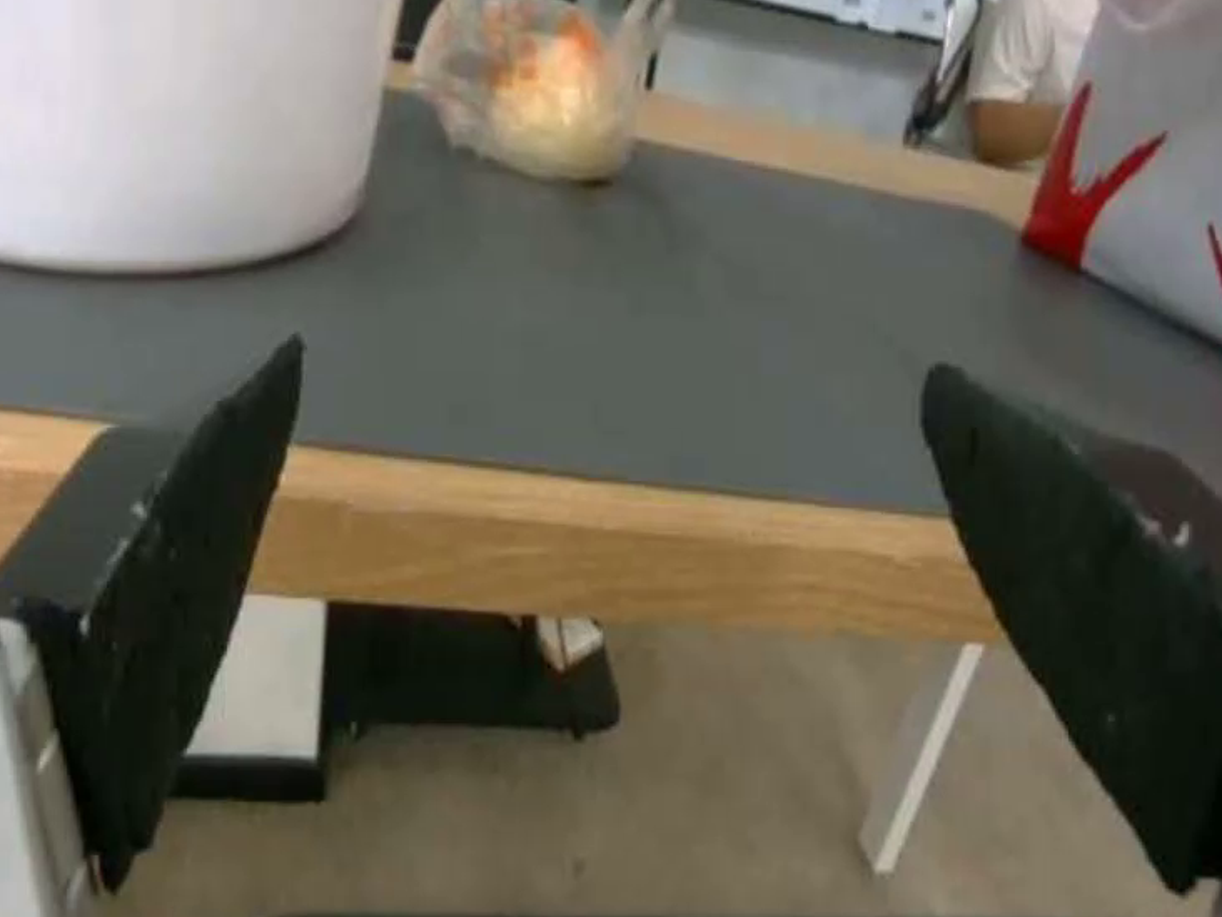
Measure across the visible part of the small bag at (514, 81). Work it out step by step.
True span ≈ 12.0 cm
Edge pixels: (416, 82), (645, 80)
Apparent span = √((645 − 416)² + (82 − 80)²) = 229 px
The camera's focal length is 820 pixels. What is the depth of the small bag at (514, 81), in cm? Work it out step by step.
Distance = focal length × true span / apparent span = 820 × 12.0 / 229 = 43.0 cm
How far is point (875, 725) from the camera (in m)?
1.43
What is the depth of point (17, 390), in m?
0.19
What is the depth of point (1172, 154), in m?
0.45
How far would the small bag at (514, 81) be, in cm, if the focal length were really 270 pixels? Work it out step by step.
Distance = focal length × true span / apparent span = 270 × 12.0 / 229 = 14.1 cm
